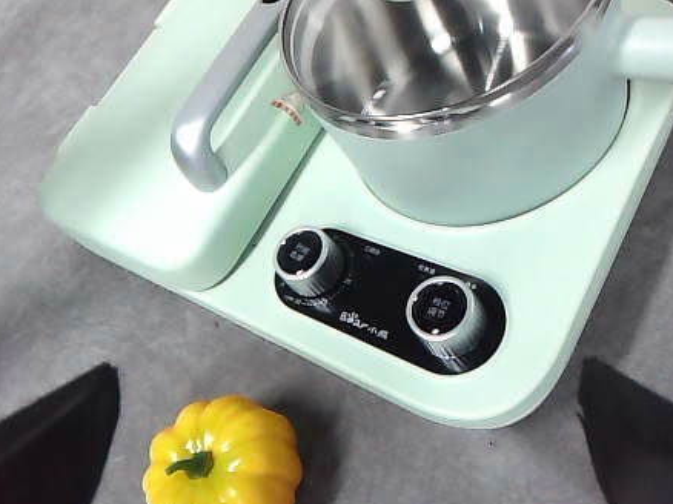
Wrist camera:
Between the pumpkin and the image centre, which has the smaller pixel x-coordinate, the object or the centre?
the object
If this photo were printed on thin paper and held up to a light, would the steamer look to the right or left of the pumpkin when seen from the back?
left
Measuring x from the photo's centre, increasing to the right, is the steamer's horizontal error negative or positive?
positive
